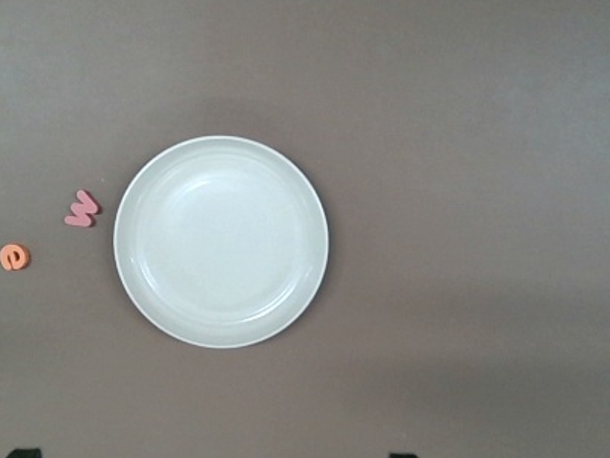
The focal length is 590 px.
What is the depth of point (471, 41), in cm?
53.3
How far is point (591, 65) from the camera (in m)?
0.53
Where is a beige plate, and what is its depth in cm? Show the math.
Pixel: (221, 241)
Endpoints: (112, 242), (329, 242)
Span in the image = 329 - 112 = 217 px
Actual span ≈ 20.4 cm
Depth = focal length · actual span / span in the image = 590 · 20.4 / 217 = 55.5 cm
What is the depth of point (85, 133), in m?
0.56
